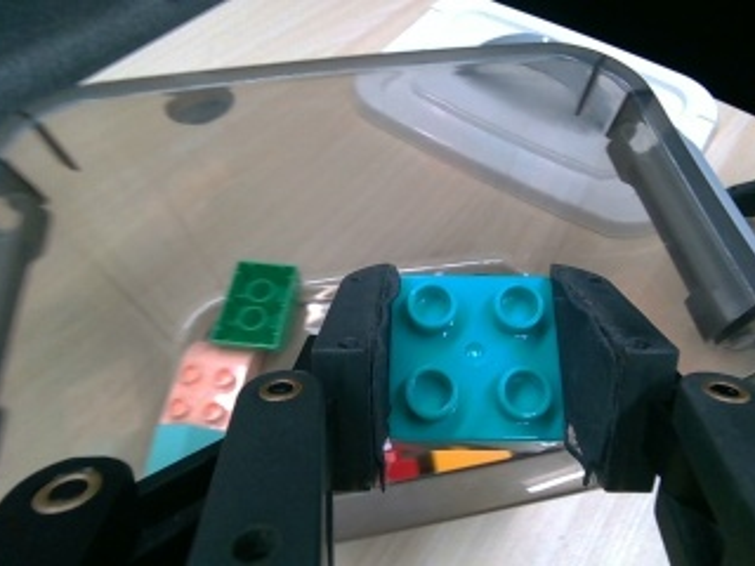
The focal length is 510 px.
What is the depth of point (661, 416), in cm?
7.4
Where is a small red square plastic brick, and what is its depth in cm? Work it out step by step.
Position in the image: (215, 369)
Opposite edges: (198, 424), (224, 350)
Apparent span = sqrt((224 - 198)^2 + (424 - 350)^2) = 78 px
Actual span: about 3.5 cm
Depth = focal length * actual span / apparent span = 510 * 3.5 / 78 = 22.9 cm
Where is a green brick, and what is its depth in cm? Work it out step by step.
Position in the image: (255, 319)
Opposite edges: (227, 299), (292, 312)
Apparent span = sqrt((292 - 227)^2 + (312 - 299)^2) = 66 px
Actual span: about 3.4 cm
Depth = focal length * actual span / apparent span = 510 * 3.4 / 66 = 26.3 cm
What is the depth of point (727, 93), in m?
0.502
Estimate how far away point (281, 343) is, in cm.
25.2
